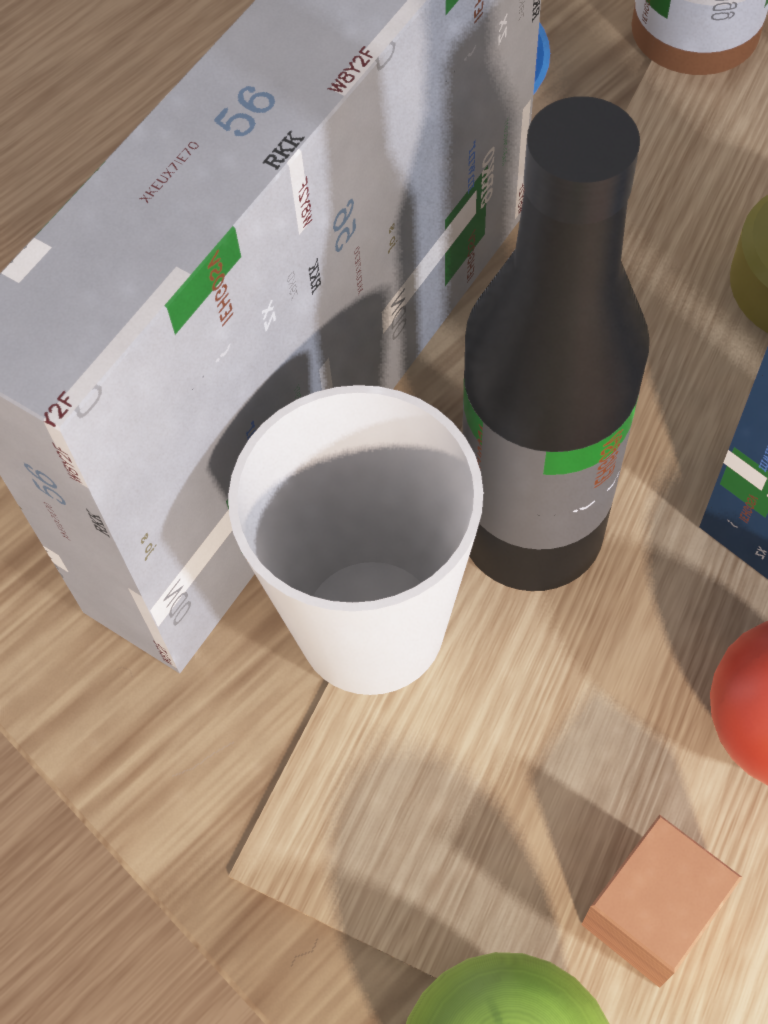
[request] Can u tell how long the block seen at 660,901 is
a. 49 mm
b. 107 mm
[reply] a.
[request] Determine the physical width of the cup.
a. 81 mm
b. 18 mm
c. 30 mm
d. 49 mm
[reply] a.
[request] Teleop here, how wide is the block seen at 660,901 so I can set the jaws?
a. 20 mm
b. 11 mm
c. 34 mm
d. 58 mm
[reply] c.
